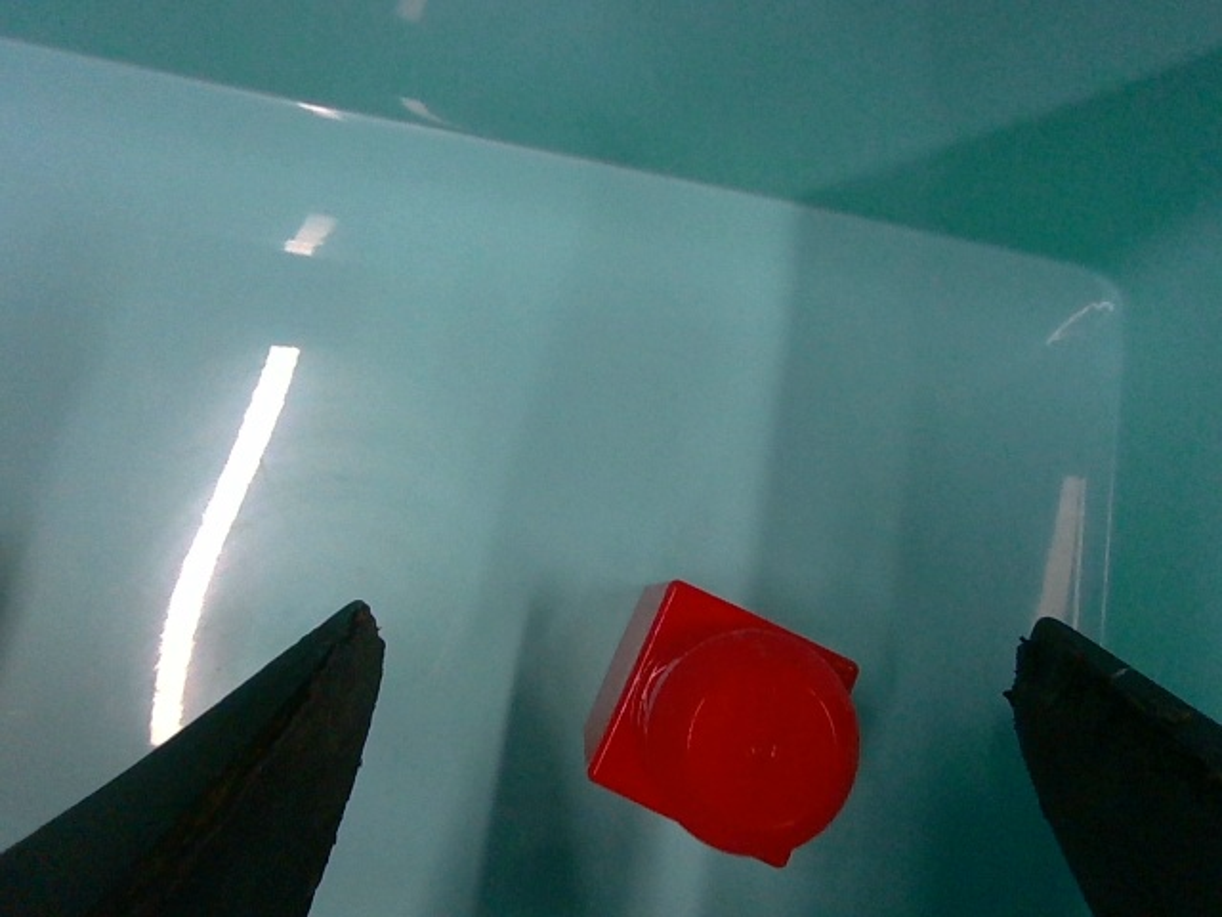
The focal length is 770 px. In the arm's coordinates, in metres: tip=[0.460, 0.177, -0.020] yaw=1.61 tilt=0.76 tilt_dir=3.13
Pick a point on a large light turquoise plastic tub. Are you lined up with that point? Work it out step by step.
Large light turquoise plastic tub: pixel (478, 383)
Where the gripper would land if lowered straight down: (690, 649)
Offset right in the picture ≈ -0.036 m
Offset up in the picture ≈ 0.049 m
Picture right, in the arm's axes = (cos(yaw), sin(yaw)) = (cos(1.61), sin(1.61)) = (-0.039, 0.999)
Picture up, in the arm's axes = (-sin(yaw), cos(yaw)) = (-0.999, -0.039)
Move = offset right × picture right + offset up × picture up = -0.036 × (-0.039, 0.999) + 0.049 × (-0.999, -0.039) = (-0.048, -0.038) m
New position = tip + move = (0.460, 0.177) + (-0.048, -0.038) = (0.412, 0.139) m
Length of the move = √((-0.048)² + (-0.038)²) = 0.061 m
Lined up (within 0.02 m)? 0.061 ≥ 0.02, so no
